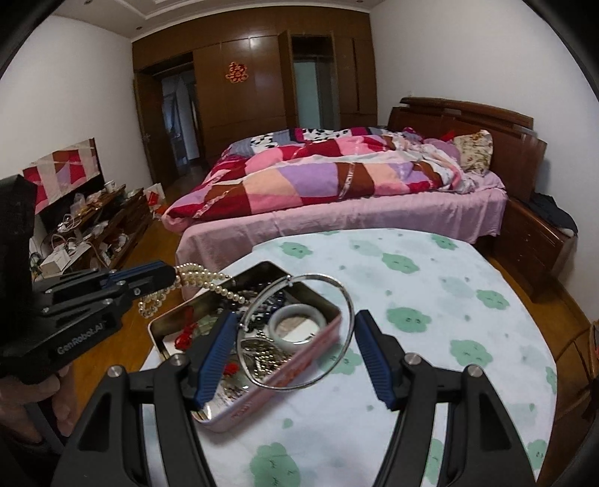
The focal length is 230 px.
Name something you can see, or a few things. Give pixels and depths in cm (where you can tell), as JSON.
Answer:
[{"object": "white jade ring", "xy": [296, 326]}, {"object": "pearls", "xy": [198, 279], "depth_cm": 18.8}, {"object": "nightstand", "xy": [535, 244]}, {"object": "patchwork quilt", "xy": [337, 180], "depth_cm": 93.3}, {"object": "cluttered low cabinet", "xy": [94, 232]}, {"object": "silver bangle", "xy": [337, 289]}]

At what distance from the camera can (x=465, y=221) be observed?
99.0 centimetres

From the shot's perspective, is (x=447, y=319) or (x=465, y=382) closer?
(x=465, y=382)

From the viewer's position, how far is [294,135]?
1903 mm

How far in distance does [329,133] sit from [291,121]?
112.5 centimetres

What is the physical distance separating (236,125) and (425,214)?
110.81 inches

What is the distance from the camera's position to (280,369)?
0.642 feet

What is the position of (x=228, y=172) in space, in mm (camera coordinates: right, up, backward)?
(-371, 488, -1242)

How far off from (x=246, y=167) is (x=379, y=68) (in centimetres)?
306.3

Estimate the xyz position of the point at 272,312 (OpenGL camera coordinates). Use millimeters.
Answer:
(-26, -76, -302)

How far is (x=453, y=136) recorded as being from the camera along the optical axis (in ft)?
4.38

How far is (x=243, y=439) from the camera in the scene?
17.2cm

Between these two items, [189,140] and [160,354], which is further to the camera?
[189,140]

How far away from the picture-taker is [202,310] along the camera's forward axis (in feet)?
0.96

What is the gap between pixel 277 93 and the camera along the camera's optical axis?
8.553 feet

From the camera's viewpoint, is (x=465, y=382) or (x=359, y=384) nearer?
(x=465, y=382)

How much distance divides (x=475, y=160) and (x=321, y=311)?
5.371ft

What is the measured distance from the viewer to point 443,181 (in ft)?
3.31
